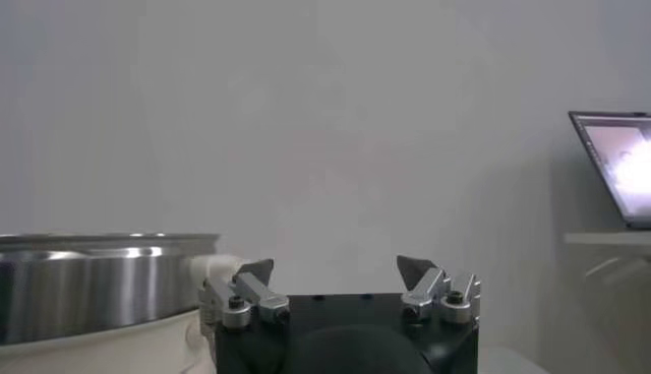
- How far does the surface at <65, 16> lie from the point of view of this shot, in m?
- 0.758 metres.
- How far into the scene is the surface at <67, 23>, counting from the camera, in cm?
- 75.6 centimetres.
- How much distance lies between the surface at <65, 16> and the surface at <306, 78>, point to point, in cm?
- 57.2 centimetres.
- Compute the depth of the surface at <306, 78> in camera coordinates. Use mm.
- 743 millimetres.
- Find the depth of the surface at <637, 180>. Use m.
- 0.577 metres.
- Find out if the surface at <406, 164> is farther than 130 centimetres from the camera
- No.
